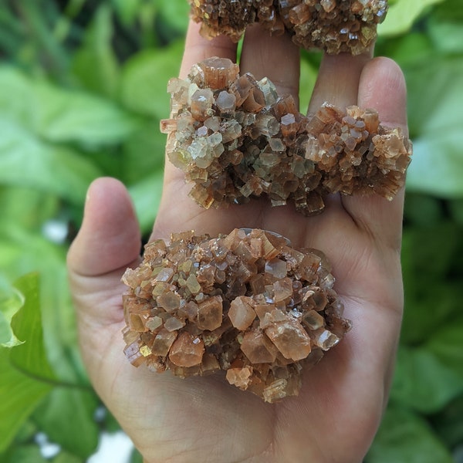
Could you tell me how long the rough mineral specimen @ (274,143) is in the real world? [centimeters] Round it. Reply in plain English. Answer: The overall length of the rough mineral specimen @ (274,143) works out to 8 cm.
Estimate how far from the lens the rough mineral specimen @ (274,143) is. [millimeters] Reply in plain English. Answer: The z-distance from the camera to the rough mineral specimen @ (274,143) is 293 mm.
